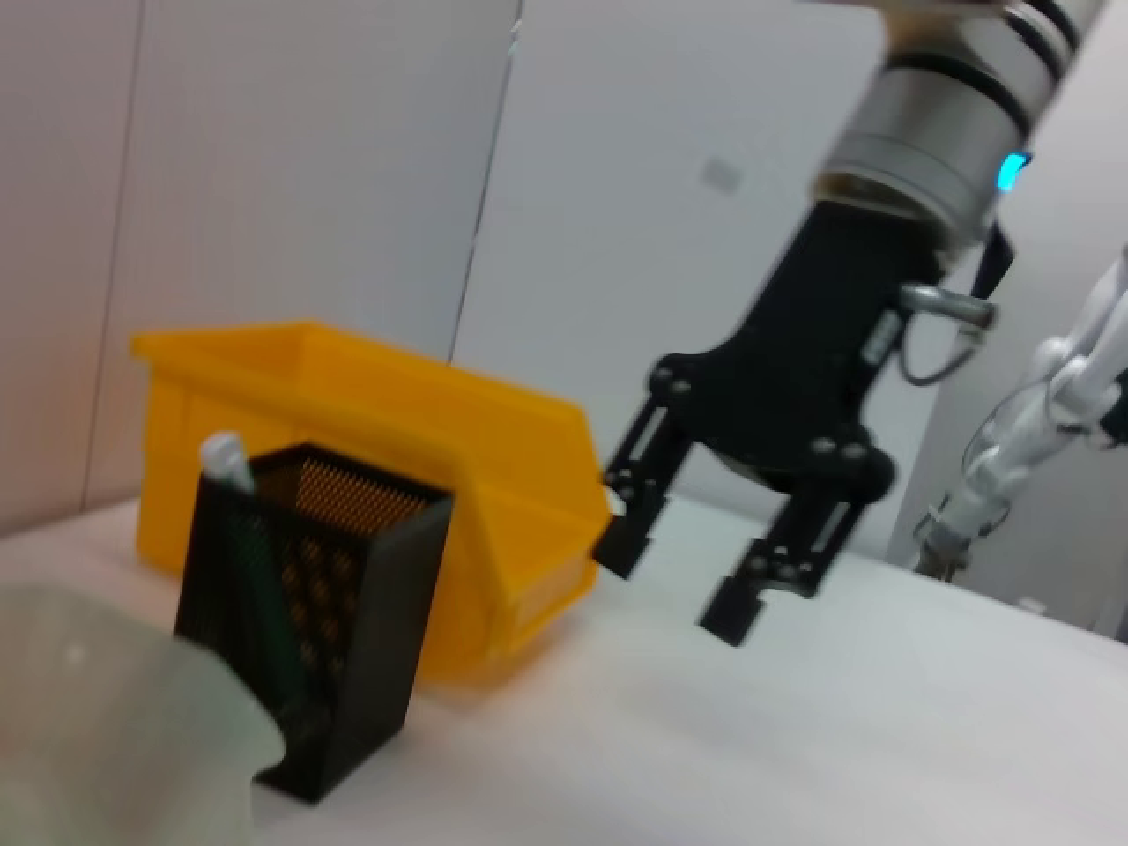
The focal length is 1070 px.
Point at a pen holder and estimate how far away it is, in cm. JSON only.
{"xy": [311, 571], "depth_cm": 37.3}
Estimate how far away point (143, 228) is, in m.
0.58
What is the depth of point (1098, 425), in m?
1.86
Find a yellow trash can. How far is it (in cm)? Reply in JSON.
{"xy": [512, 448], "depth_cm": 58.7}
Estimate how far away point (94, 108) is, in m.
0.53
